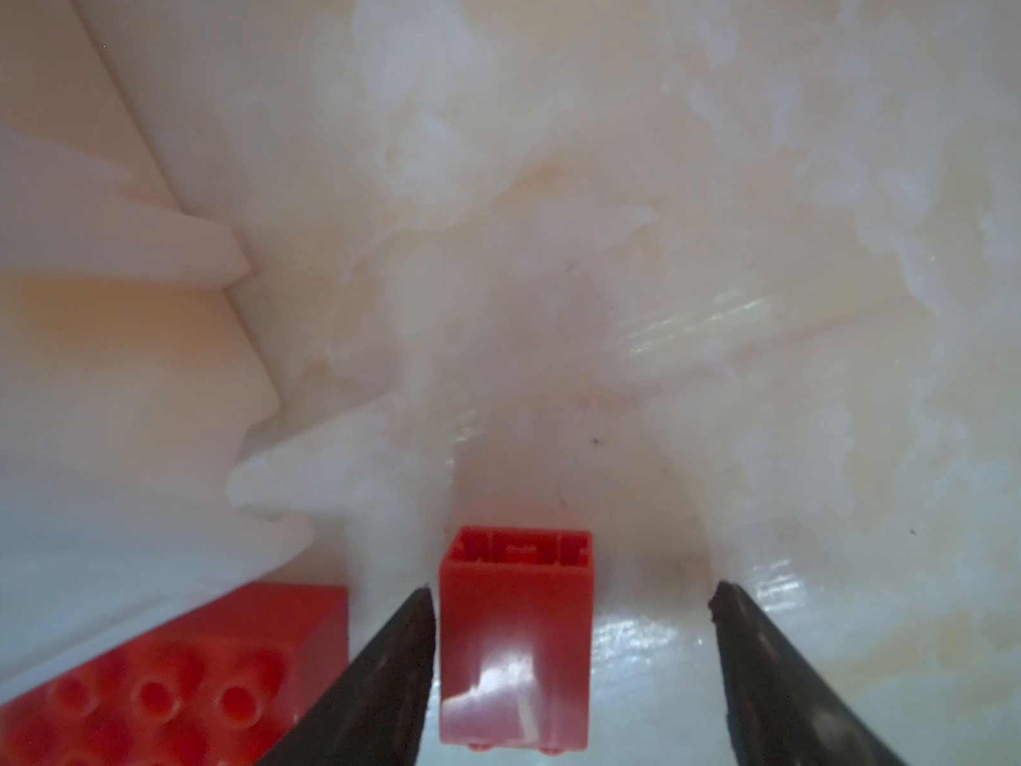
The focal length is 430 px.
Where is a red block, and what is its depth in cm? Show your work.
Pixel: (515, 576)
Endpoints: (440, 637), (590, 643)
Size in pixels = √((590 - 440)² + (643 - 637)²) = 150 px
True size ≈ 2.9 cm
Distance = focal length × true size / size in pixels = 430 × 2.9 / 150 = 8.3 cm
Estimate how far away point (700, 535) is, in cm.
10.0
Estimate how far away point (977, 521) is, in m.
0.100
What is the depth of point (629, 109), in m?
0.091
